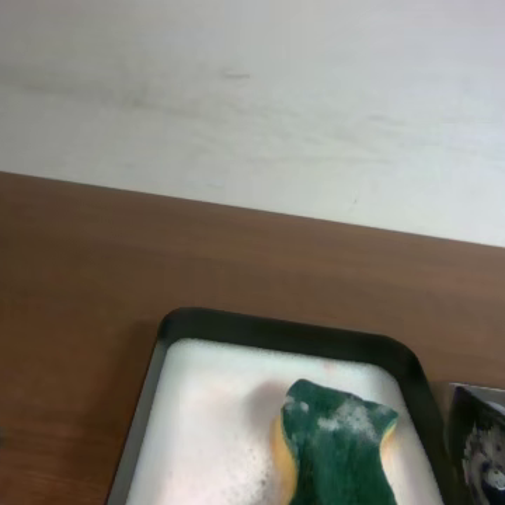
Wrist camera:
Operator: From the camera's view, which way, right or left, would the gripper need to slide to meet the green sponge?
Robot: Right
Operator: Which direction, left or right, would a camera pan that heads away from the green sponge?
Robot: Left
